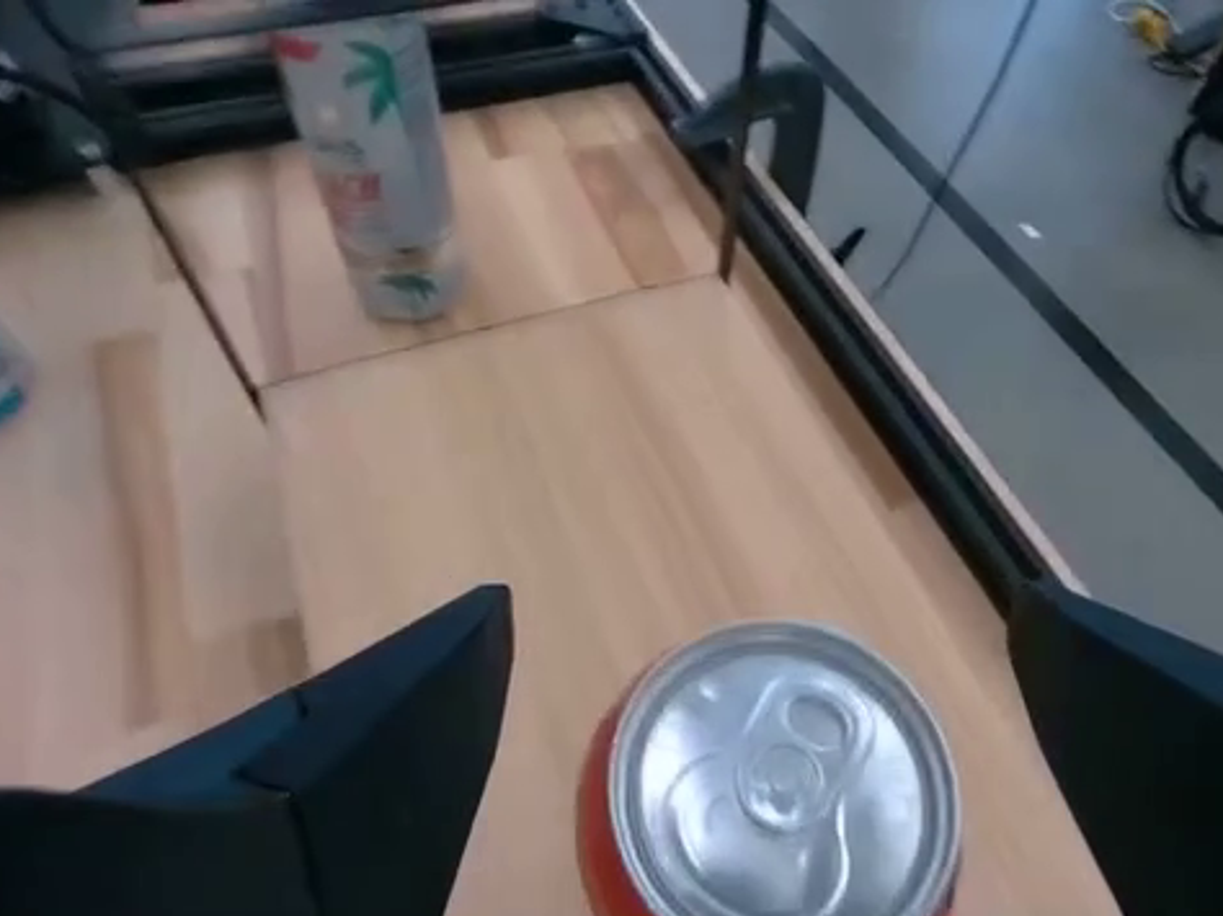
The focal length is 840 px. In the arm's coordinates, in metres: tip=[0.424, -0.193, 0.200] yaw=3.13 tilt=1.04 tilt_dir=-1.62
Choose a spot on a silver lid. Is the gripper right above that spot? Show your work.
Silver lid: pixel (783, 783)
Going straight down, the gripper lands at: (739, 745)
Gap right in the image: about 0.008 m
Gap up in the image: about -0.007 m
Image right, in the arm's axes = (cos(yaw), sin(yaw)) = (cos(3.13), sin(3.13)) = (-1.000, 0.012)
Image up, in the arm's axes = (-sin(yaw), cos(yaw)) = (-0.012, -1.000)
Move = gap right * image right + gap up * image up = 0.008 * (-1.000, 0.012) + (-0.007) * (-0.012, -1.000) = (-0.008, 0.007) m
New position = tip + move = (0.424, -0.193) + (-0.008, 0.007) = (0.416, -0.186) m
Length of the move = sqrt((-0.008)^2 + 0.007^2) = 0.011 m
Lined up (within 0.02 m)? 0.011 < 0.02, so yes
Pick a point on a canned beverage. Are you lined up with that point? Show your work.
Canned beverage: pixel (357, 73)
Going straight down, the gripper lands at: (739, 745)
Gap right in the image: about -0.133 m
Gap up in the image: about 0.252 m
Image right, in the arm's axes = (cos(yaw), sin(yaw)) = (cos(3.13), sin(3.13)) = (-1.000, 0.012)
Image up, in the arm's axes = (-sin(yaw), cos(yaw)) = (-0.012, -1.000)
Move = gap right * image right + gap up * image up = -0.133 * (-1.000, 0.012) + 0.252 * (-0.012, -1.000) = (0.130, -0.254) m
New position = tip + move = (0.424, -0.193) + (0.130, -0.254) = (0.554, -0.447) m
Length of the move = sqrt(0.130^2 + (-0.254)^2) = 0.285 m
Lined up (within 0.02 m)? 0.285 >= 0.02, so no
